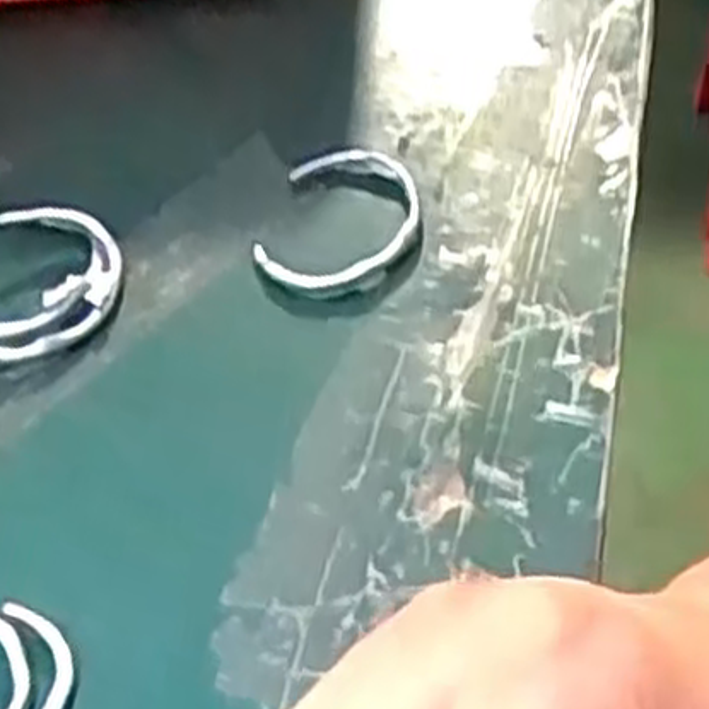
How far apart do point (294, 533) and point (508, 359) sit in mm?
91

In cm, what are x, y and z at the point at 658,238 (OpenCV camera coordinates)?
(38.0, -14.6, 160.4)

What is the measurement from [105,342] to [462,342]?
0.397ft

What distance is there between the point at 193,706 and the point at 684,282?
1.379 meters

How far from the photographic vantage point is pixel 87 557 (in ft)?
1.248

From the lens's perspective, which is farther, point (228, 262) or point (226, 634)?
point (228, 262)

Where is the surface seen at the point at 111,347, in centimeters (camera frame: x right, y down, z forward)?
(-8.1, -0.2, 44.2)

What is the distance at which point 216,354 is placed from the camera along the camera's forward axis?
434 millimetres

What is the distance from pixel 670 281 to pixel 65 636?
4.478 ft

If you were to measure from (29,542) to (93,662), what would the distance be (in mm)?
47

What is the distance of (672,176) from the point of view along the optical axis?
1.567m

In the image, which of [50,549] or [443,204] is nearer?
[50,549]

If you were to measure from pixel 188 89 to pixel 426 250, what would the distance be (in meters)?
0.133

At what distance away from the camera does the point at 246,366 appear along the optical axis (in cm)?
42.7

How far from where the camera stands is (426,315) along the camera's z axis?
430 millimetres

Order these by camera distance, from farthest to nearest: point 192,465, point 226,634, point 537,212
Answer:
point 537,212, point 192,465, point 226,634

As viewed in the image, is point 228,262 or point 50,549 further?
point 228,262

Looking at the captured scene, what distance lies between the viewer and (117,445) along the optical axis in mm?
413

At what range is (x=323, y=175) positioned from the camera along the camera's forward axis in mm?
476

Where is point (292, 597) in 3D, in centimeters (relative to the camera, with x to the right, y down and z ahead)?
(-1.8, 6.9, 36.4)

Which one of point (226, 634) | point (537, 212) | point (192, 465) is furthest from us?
point (537, 212)

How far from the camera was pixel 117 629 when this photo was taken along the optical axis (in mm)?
362

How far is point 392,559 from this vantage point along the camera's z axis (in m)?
0.365
